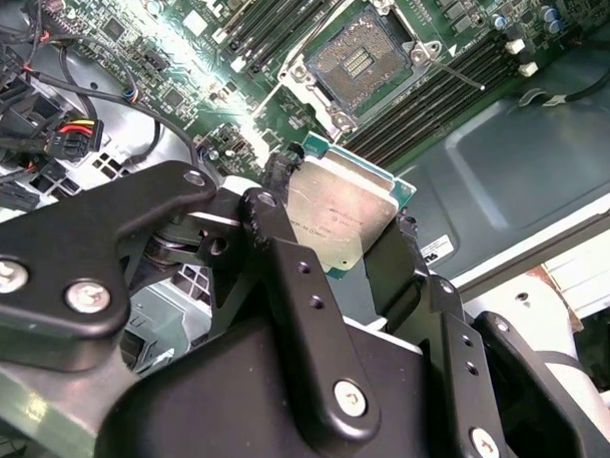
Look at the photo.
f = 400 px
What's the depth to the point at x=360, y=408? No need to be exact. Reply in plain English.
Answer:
From the lens, the point at x=360, y=408 is about 6 centimetres away.
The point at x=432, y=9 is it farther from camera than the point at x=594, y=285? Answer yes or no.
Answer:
No.
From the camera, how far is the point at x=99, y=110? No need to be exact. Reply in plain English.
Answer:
In this image, the depth of the point at x=99, y=110 is roughly 32 centimetres.
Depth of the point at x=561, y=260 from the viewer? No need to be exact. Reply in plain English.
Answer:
The distance from the camera to the point at x=561, y=260 comes out to 42 centimetres.
